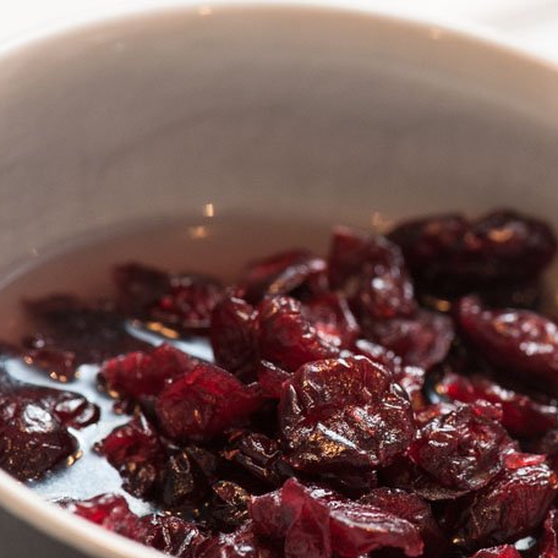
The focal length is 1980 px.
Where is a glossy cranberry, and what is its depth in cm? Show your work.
Location: (475, 251)
Endpoints: (403, 252), (557, 249)
Apparent span = √((557 - 403)² + (252 - 249)²) = 154 px
Real span ≈ 1.7 cm
Distance = focal length × real span / apparent span = 1980 × 1.7 / 154 = 21.9 cm
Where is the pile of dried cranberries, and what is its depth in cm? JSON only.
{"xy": [361, 419], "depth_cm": 18.0}
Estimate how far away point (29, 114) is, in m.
0.208
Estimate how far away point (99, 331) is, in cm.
20.9
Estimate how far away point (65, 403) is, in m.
0.194
